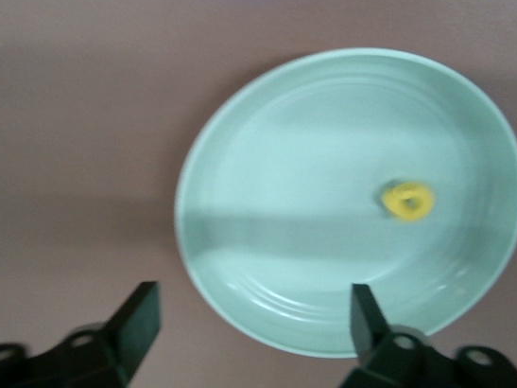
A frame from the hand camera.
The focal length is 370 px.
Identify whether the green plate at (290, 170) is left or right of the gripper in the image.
right
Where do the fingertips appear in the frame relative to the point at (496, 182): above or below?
below
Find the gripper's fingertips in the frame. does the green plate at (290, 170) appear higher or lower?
higher
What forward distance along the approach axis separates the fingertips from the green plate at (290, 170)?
6 centimeters
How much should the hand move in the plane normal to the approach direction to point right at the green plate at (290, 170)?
right: 2 centimeters, up: 5 centimeters
